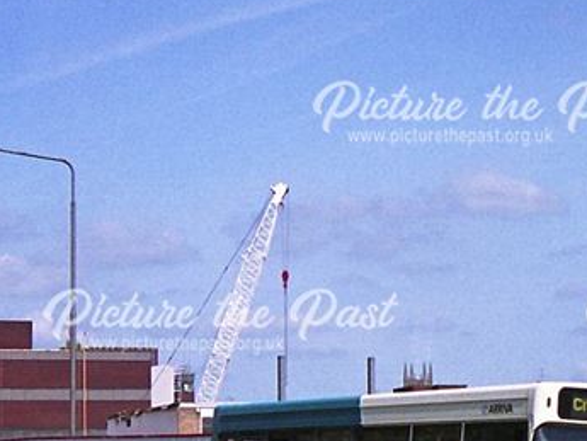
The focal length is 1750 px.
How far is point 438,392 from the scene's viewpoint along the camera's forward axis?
22.5 m

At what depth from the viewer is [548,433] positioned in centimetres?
2043

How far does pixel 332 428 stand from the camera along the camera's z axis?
24580 millimetres

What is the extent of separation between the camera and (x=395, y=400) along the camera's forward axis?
76.7 feet

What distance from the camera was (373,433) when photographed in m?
23.6

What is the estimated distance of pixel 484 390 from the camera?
2149 cm
